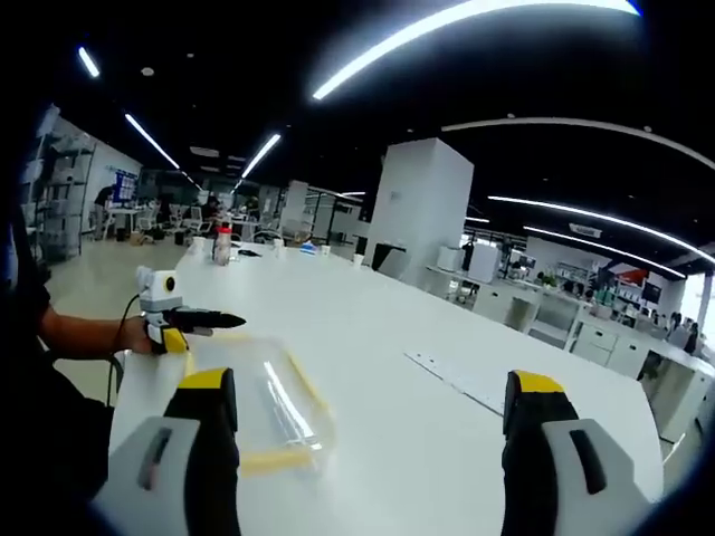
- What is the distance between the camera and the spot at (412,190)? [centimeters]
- 320.6 cm
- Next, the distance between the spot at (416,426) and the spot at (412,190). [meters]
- 3.275 m
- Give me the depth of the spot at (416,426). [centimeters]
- 29.6 cm
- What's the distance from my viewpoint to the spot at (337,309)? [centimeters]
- 73.8 cm
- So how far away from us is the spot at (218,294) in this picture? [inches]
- 23.9 in
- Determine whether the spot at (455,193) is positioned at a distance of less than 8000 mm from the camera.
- yes
